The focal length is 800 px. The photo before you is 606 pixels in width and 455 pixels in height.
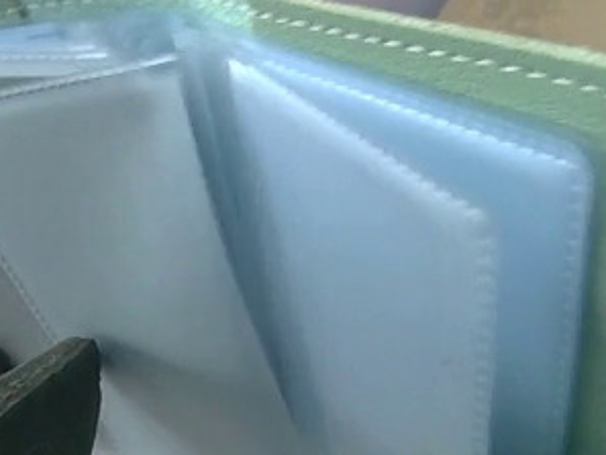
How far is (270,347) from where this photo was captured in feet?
0.429

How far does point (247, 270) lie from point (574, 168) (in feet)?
0.196

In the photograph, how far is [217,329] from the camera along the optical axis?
0.133 meters

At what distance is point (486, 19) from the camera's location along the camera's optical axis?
0.631 meters

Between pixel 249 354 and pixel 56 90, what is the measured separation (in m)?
0.052

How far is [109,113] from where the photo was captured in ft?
0.383

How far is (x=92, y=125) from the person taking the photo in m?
0.119

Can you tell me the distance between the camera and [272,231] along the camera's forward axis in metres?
0.112

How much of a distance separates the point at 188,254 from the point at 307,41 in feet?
0.150

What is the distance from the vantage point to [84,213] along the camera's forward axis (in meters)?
0.128

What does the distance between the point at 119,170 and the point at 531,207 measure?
0.067 m

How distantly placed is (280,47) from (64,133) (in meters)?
0.042

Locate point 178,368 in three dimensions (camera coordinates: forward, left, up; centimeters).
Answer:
(14.1, 2.2, -2.5)

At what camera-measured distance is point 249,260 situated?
121 mm

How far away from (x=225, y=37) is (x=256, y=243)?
0.030 meters

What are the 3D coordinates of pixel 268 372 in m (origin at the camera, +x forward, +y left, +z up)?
(0.136, 0.006, -0.025)

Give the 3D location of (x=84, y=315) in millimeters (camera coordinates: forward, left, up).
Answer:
(140, 38, -15)

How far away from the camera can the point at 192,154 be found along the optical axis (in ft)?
0.381
